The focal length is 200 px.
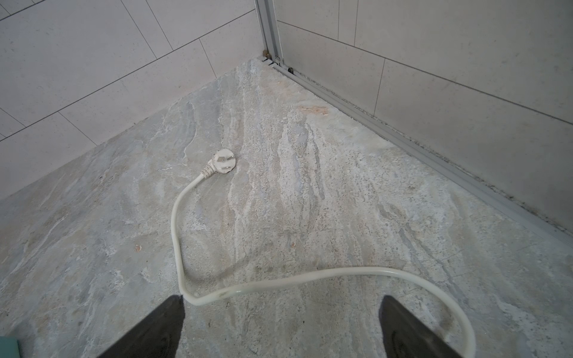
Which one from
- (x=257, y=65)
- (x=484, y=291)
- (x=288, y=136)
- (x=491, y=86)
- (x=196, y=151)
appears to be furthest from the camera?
(x=257, y=65)

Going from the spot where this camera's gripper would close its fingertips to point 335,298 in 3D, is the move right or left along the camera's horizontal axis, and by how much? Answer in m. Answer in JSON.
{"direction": "right", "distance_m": 0.055}

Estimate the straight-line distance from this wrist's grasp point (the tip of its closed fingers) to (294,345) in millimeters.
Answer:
104

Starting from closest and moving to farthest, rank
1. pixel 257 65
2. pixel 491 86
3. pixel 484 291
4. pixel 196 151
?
pixel 484 291
pixel 491 86
pixel 196 151
pixel 257 65

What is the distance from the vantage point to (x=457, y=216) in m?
0.19

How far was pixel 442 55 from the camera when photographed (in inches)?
8.85

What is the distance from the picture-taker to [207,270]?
0.731ft

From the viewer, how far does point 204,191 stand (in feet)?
0.94

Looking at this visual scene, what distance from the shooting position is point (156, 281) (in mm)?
229

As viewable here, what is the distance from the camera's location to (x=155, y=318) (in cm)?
7.6

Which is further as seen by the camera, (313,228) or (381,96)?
(381,96)

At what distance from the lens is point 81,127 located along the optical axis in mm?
426

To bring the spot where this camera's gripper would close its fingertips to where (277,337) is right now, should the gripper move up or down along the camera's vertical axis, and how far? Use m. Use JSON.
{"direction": "down", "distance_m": 0.067}

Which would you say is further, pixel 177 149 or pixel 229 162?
pixel 177 149

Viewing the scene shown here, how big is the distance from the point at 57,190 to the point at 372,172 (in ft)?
1.77

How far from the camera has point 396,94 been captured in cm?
29.7

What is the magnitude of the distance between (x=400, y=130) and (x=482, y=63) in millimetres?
124

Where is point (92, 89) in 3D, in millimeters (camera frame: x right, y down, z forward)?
(-363, -192, 399)

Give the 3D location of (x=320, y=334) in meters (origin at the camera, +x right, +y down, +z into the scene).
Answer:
(0.038, 0.112, 0.170)

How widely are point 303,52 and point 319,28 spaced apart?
0.247 ft

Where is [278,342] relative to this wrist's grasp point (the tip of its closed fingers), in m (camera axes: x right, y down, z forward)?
(0.004, 0.070, 0.079)

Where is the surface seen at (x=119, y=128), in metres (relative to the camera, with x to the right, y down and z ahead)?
(-0.357, -0.139, 0.460)

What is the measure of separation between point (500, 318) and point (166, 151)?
1.474ft

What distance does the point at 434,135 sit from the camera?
277mm

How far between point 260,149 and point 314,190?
0.11 metres

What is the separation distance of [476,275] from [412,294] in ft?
0.18
